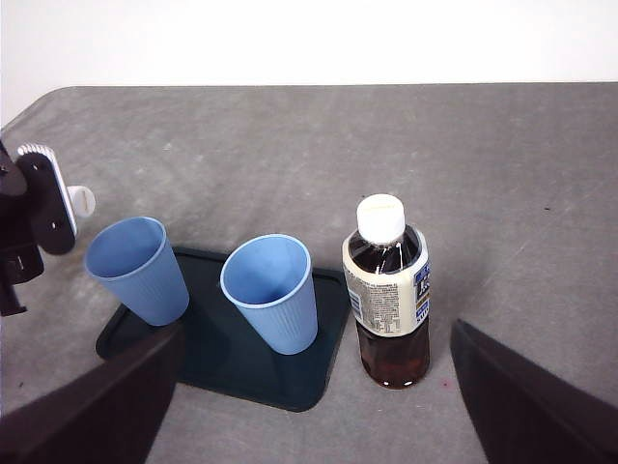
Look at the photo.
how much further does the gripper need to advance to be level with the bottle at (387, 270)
About 15.6 cm along the axis.
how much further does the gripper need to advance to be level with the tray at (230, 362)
About 26.6 cm along the axis.
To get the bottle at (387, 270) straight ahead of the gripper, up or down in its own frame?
Shift down.
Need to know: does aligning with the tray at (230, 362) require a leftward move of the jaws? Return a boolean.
true
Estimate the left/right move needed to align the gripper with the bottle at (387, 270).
My estimate is 4.7 cm right.
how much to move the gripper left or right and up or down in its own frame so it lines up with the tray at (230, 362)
Go 8.9 cm left and 21.7 cm down.
